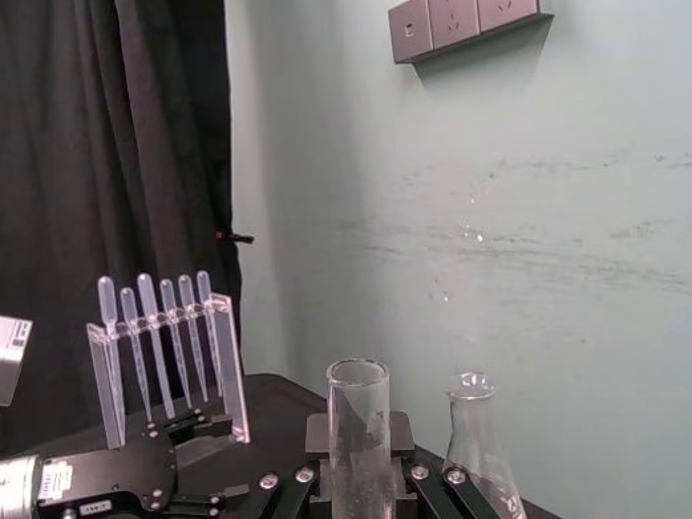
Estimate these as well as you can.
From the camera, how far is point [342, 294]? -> 1214 mm.
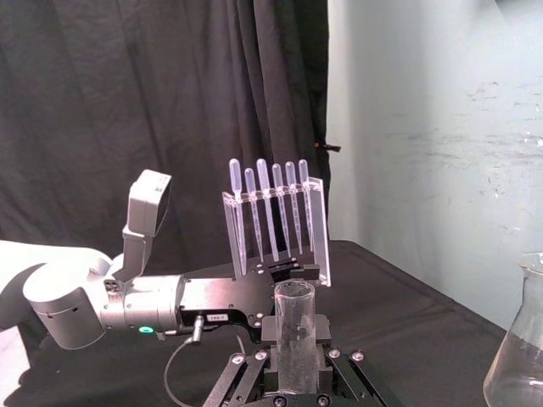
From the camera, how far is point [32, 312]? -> 377 mm.
